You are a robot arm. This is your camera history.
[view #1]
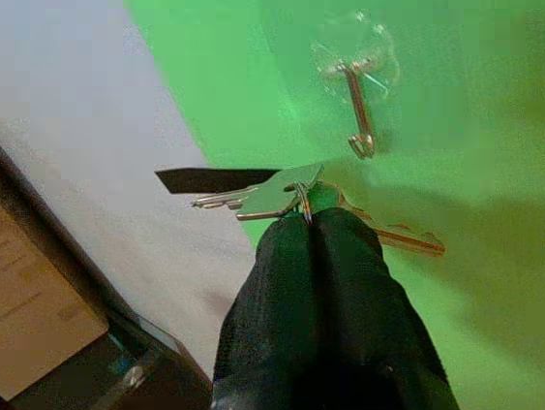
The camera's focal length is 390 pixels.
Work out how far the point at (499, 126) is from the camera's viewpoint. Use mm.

about 85 millimeters

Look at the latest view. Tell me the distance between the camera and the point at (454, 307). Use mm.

about 131 millimeters

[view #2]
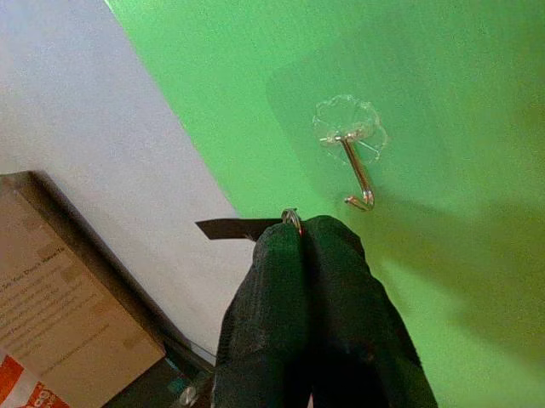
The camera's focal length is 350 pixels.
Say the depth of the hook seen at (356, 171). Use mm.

about 108 millimeters

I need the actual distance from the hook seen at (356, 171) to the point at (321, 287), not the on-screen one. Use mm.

about 51 millimeters

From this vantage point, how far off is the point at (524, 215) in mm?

about 86 millimeters

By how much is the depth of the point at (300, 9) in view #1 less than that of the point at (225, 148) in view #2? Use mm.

60 millimeters

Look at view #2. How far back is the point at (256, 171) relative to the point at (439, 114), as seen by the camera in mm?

about 68 millimeters

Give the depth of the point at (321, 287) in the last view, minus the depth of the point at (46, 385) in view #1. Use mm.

-538 millimeters

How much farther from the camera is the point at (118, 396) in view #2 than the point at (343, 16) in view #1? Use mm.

520 millimeters

